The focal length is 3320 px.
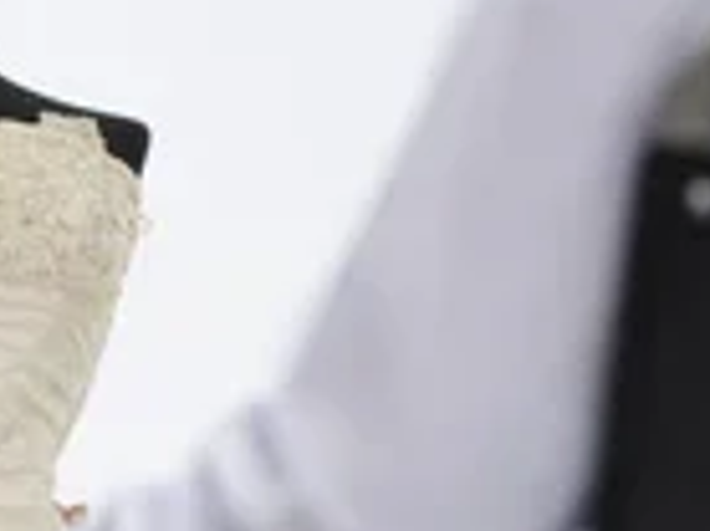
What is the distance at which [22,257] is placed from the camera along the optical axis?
230cm

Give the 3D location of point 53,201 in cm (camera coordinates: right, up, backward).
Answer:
(-21, 5, -234)

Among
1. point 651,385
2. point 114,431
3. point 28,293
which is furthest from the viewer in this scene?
point 114,431

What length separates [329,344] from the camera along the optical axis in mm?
874

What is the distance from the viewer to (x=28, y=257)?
90.8 inches

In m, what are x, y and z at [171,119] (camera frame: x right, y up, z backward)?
(-0.32, 0.26, -5.88)

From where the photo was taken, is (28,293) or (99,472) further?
(99,472)

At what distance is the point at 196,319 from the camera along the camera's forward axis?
5787 millimetres

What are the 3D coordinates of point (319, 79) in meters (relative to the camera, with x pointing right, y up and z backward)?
(-0.06, 0.33, -5.96)

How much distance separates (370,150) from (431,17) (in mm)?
295

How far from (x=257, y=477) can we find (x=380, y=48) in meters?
5.14

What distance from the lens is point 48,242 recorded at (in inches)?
91.4

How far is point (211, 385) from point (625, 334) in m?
4.89

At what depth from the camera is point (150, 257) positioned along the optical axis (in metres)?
5.79

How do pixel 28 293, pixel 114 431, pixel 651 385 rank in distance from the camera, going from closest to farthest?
pixel 651 385 → pixel 28 293 → pixel 114 431

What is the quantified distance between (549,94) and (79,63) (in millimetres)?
5113

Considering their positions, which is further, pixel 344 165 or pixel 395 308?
pixel 344 165

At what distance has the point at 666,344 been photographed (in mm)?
856

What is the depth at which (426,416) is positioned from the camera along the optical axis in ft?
2.81

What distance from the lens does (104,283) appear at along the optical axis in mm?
2385

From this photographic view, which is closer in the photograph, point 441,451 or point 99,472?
point 441,451

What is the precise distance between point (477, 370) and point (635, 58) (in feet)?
0.30

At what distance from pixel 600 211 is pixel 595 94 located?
0.10ft
